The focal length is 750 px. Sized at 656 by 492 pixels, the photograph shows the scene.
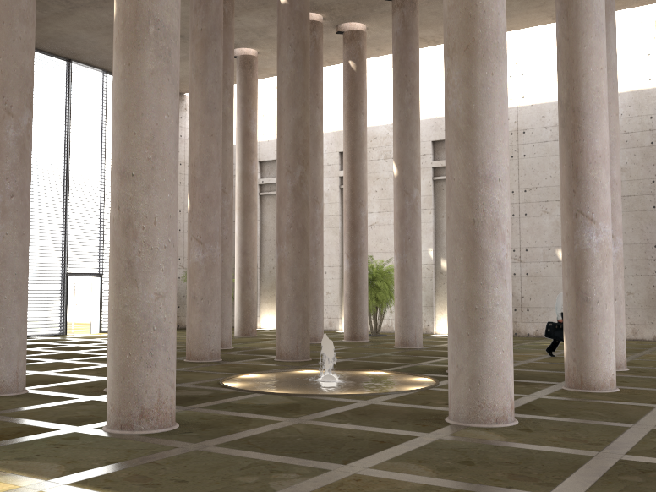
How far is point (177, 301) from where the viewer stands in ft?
108

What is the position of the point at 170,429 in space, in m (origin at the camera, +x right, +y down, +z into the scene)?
(-1.83, 2.14, 8.72)

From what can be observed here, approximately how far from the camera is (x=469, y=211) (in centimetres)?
918

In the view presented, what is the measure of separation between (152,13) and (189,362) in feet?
32.7

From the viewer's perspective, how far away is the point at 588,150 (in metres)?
12.3

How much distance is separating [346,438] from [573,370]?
18.1 feet

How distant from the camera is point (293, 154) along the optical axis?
17.7m

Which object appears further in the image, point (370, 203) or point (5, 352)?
point (370, 203)

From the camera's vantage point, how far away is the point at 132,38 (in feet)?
28.9

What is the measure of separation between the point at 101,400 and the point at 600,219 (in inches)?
328

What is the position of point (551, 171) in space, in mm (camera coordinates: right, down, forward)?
(7813, -2617, 26269)

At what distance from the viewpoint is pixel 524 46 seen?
88.6ft

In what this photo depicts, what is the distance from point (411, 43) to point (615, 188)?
8689 mm

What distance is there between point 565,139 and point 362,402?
558 cm

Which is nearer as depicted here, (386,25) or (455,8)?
(455,8)

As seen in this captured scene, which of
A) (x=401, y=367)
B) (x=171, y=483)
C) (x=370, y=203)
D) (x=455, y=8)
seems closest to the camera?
(x=171, y=483)

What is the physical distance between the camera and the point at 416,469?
22.4ft

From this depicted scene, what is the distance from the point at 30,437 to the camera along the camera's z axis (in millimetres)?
8294

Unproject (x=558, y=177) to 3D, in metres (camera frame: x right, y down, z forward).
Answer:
(8.01, -2.37, 26.14)

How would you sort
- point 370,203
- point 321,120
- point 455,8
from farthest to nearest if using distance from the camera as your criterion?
point 370,203 > point 321,120 > point 455,8

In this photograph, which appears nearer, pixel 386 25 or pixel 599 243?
pixel 599 243

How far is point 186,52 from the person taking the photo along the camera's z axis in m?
27.8

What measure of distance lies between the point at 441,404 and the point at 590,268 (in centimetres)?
355
